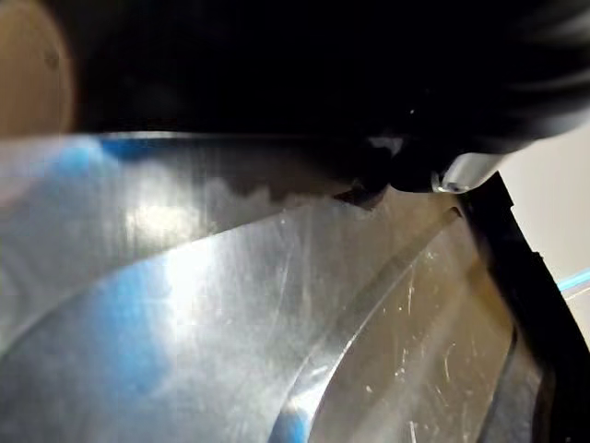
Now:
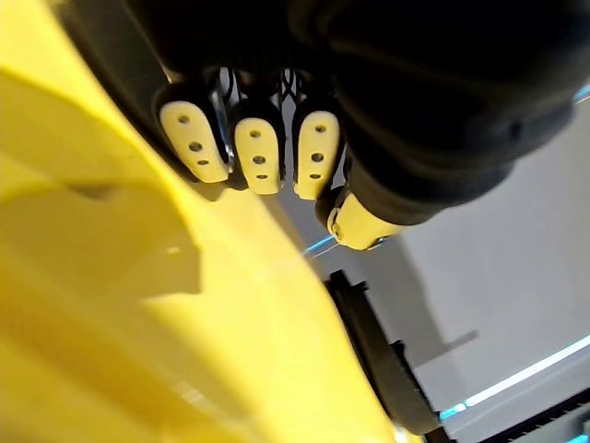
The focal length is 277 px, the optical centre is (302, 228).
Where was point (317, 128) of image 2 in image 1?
moved
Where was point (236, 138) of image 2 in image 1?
moved
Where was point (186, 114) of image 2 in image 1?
moved
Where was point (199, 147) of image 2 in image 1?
moved
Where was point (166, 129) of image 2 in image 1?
moved
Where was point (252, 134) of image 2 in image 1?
moved
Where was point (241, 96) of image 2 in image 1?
moved
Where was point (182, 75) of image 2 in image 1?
moved
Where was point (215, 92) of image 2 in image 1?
moved
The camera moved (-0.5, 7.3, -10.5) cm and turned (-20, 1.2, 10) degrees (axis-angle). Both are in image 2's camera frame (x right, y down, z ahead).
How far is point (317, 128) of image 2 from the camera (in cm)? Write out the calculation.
Same point in image 1: it moved, so can't triangulate
Depth ≈ 7.7 cm
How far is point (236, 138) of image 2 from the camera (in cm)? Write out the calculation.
Same point in image 1: it moved, so can't triangulate
Depth ≈ 7.3 cm
